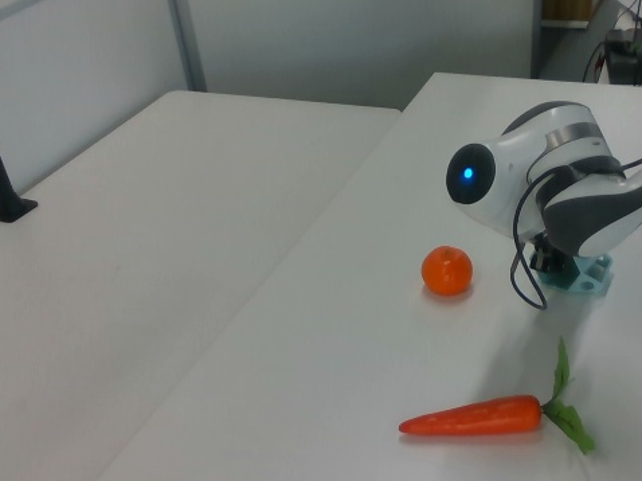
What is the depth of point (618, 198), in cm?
85.6
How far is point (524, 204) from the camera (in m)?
0.946
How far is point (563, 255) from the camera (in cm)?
116.8
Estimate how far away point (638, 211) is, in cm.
86.2
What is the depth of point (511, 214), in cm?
94.3
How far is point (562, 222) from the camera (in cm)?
87.9
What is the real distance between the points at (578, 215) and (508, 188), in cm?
8.7
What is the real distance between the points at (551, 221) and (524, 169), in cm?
6.7
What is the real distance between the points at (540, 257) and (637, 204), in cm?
27.6
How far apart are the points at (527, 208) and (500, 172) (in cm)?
8.3
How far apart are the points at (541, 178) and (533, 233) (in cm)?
12.5
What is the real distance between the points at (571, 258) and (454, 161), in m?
0.347
